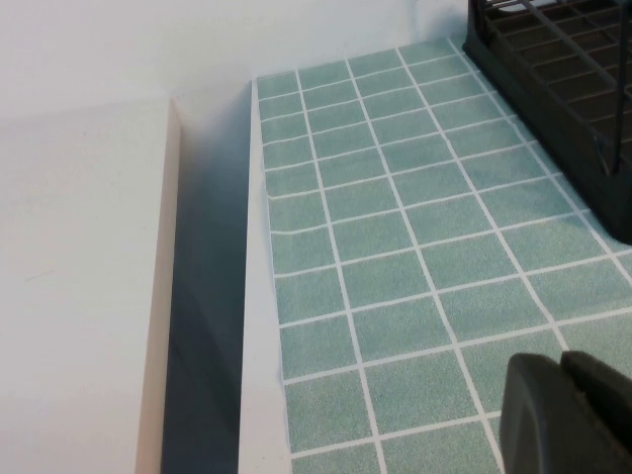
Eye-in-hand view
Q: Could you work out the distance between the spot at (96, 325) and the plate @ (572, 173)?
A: I can't spot any plate.
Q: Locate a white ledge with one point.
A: (74, 296)
